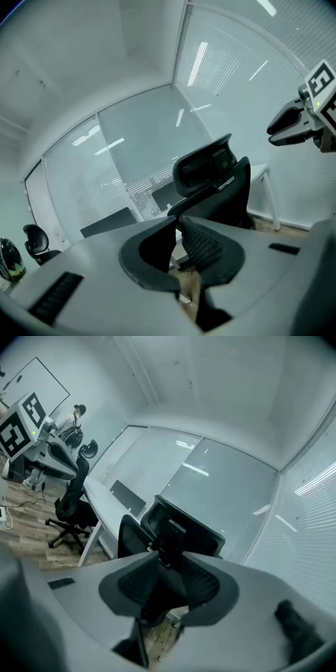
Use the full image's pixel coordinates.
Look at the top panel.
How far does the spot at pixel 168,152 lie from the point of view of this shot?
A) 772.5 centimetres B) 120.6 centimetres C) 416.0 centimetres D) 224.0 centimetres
B
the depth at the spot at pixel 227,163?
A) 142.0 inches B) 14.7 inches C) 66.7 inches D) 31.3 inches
B
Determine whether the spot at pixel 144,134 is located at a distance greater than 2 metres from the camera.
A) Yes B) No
B
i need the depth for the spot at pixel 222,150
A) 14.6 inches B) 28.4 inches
A
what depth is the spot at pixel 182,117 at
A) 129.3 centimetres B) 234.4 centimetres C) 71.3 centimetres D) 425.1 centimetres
A
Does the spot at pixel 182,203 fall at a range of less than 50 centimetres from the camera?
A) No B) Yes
B
